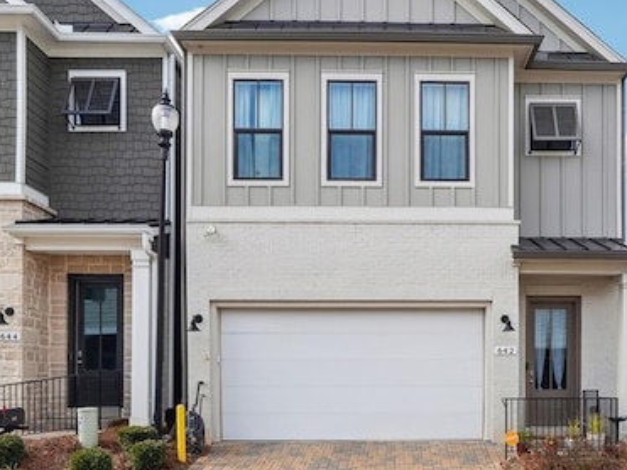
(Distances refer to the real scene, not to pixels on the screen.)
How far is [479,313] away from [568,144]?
3.56m

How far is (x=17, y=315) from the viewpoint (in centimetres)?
1494

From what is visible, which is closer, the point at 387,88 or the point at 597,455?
the point at 597,455

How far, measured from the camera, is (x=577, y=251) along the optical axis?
1457cm

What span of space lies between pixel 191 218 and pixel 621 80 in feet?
25.8

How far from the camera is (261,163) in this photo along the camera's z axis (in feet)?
49.8

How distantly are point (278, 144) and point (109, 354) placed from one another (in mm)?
4587

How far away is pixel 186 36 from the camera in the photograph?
48.8ft

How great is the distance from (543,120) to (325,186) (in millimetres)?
4192

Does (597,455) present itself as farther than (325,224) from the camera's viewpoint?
No

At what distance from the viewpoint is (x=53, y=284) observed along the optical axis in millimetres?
16066

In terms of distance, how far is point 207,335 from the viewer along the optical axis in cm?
1498

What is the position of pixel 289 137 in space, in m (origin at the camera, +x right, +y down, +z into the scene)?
(-0.38, -1.58, 15.10)

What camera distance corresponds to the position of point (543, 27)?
1665 cm

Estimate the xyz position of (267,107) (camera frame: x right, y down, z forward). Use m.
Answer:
(-0.73, -2.08, 15.20)

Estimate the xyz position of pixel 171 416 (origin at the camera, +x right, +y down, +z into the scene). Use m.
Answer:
(-2.19, 2.82, 14.73)

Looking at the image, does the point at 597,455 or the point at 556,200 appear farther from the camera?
the point at 556,200

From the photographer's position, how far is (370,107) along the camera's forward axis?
1513cm

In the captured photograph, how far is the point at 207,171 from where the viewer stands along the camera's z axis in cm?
1516

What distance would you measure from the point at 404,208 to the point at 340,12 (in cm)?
357

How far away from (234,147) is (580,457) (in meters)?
7.30
